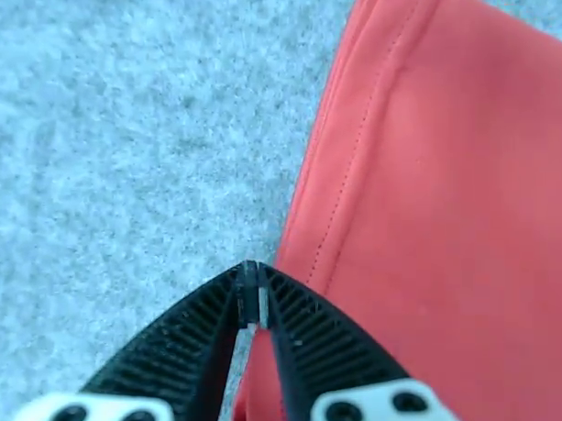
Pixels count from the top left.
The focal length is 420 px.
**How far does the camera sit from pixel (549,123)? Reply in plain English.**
The estimated depth of pixel (549,123) from the camera is 136 millimeters.

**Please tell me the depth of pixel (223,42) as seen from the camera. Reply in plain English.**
Pixel (223,42) is at a depth of 133 millimeters.

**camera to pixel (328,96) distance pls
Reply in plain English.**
In this image, the depth of pixel (328,96) is roughly 132 millimeters.

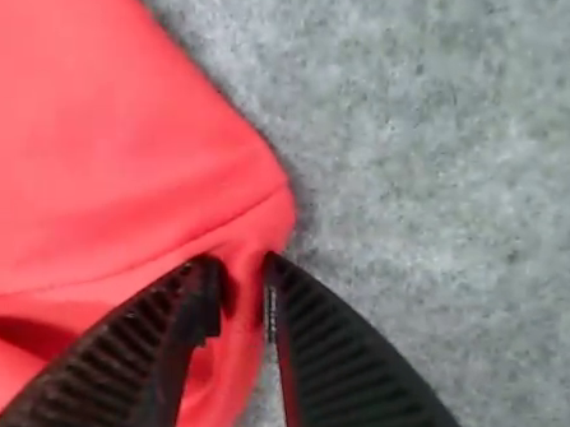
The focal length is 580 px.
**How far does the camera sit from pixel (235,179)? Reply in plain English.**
The estimated depth of pixel (235,179) from the camera is 119 millimeters.

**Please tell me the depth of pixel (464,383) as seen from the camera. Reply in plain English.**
Pixel (464,383) is at a depth of 146 millimeters.

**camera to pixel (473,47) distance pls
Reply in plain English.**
In this image, the depth of pixel (473,47) is roughly 110 millimeters.

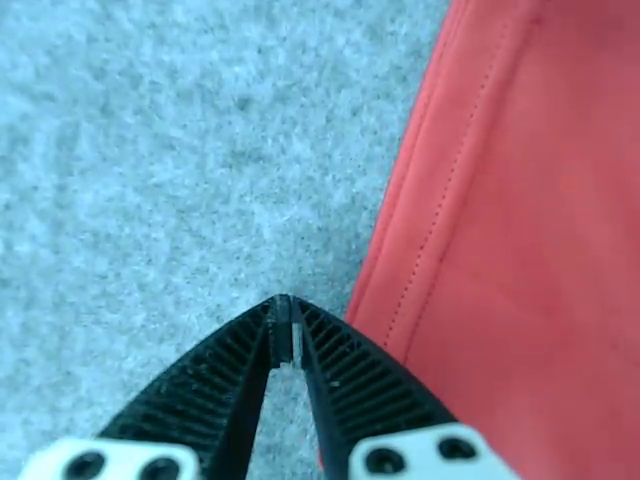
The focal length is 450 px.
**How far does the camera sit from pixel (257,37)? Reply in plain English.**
The estimated depth of pixel (257,37) from the camera is 115 millimeters.

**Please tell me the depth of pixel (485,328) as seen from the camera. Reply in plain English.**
Pixel (485,328) is at a depth of 130 millimeters.

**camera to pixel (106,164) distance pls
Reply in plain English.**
In this image, the depth of pixel (106,164) is roughly 118 millimeters.

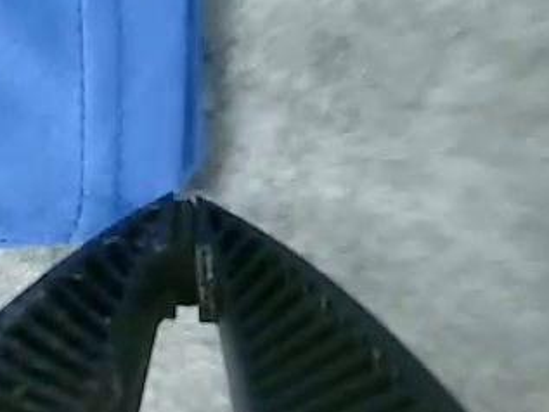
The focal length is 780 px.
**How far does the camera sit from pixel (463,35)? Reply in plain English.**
The estimated depth of pixel (463,35) from the camera is 135 millimeters.

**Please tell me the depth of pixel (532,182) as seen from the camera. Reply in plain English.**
Pixel (532,182) is at a depth of 148 millimeters.

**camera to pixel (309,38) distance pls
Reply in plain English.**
In this image, the depth of pixel (309,38) is roughly 133 millimeters.

